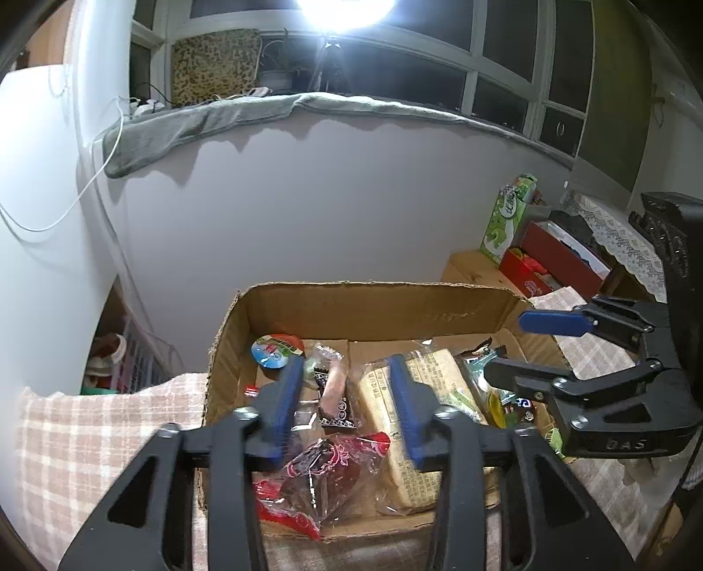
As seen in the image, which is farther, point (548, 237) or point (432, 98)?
point (432, 98)

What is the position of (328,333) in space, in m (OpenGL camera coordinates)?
(-0.016, -0.037, -0.236)

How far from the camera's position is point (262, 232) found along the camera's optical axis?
22.62 inches

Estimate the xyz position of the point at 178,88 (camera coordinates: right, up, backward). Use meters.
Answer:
(-0.669, 0.808, -0.681)

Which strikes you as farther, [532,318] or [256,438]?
[532,318]

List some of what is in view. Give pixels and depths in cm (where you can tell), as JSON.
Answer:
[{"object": "green carton", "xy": [508, 220], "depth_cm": 73.9}, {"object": "red box", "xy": [549, 259], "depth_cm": 65.8}, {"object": "pink candy", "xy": [335, 387], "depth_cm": 18.3}, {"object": "tabletop", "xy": [88, 439]}]

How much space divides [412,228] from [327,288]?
1.867 ft

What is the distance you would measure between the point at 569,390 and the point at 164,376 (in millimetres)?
983

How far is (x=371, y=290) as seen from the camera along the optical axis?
0.706 ft

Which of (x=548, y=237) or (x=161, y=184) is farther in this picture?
(x=548, y=237)

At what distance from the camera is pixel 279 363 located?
0.636 ft

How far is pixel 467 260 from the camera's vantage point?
2.750ft

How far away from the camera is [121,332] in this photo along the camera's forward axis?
1.671 feet

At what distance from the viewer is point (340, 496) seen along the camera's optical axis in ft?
0.368

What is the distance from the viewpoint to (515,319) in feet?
0.760

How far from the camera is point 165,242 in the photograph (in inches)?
19.58

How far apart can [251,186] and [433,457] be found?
1.816 feet

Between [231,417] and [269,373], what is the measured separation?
0.134m
